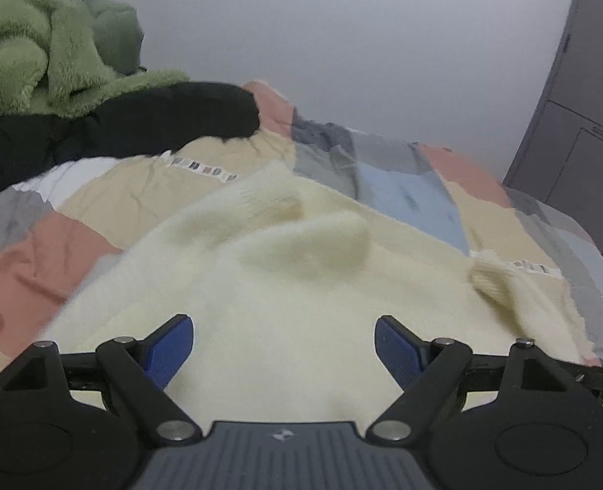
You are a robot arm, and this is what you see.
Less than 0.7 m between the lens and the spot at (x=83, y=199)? Yes.
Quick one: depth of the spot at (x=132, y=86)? About 51.4 cm from the camera.
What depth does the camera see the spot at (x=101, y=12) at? I'd estimate 50.1 cm.
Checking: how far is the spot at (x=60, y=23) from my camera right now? The depth is 41.7 cm.
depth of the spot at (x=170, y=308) I'd say 23.7 cm.
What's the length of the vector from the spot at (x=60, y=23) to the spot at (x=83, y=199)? Straight line: 34.5 cm.
